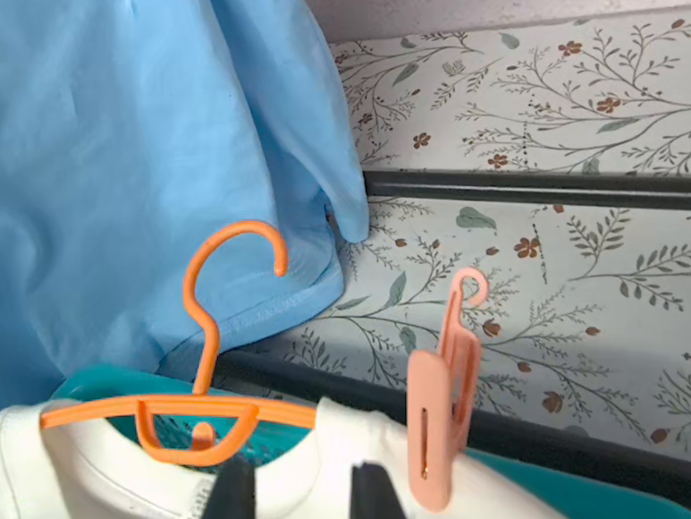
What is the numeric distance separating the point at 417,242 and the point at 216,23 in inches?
8.38

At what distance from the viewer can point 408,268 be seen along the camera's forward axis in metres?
0.451

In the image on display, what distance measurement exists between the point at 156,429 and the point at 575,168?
0.323m

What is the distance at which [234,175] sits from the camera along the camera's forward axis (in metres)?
0.386

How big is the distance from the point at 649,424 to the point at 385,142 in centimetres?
29.1

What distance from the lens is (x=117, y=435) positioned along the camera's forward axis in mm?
319

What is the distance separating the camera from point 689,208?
0.392 metres

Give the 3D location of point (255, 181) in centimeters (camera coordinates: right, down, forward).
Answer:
(-6.1, -5.0, 39.0)

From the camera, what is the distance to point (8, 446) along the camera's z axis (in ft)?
0.997

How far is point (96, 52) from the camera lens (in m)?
0.331

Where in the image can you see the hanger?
[189, 412]

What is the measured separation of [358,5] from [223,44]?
33.7 centimetres

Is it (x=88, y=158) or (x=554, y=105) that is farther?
(x=554, y=105)

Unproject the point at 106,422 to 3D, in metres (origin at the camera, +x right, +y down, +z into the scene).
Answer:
(-0.125, 0.077, 0.319)

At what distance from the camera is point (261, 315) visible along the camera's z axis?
1.447 ft

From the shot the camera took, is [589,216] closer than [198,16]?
No

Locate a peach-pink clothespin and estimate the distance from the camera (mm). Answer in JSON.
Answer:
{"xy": [438, 423], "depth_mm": 205}

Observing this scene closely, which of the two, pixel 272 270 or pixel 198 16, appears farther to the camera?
pixel 272 270

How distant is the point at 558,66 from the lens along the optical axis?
50.4 cm
